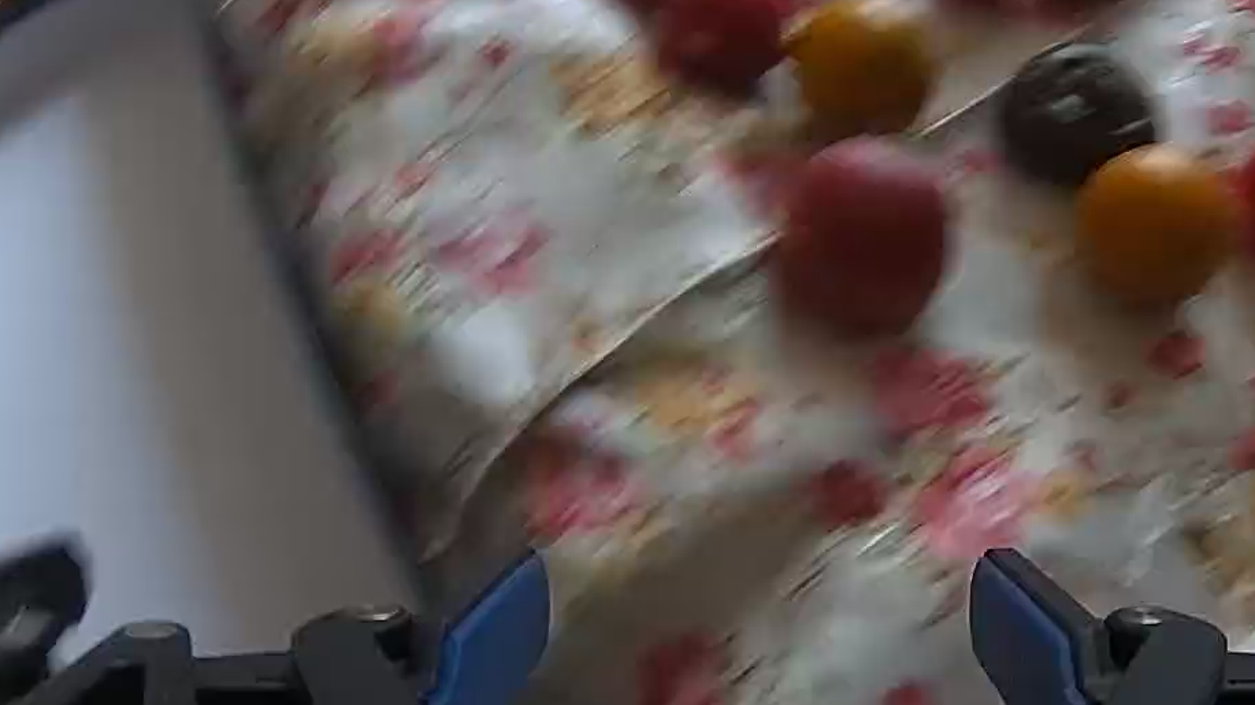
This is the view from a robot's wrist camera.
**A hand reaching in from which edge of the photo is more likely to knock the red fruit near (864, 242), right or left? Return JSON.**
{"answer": "right"}

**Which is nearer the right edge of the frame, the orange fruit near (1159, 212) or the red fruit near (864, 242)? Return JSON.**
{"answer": "the orange fruit"}

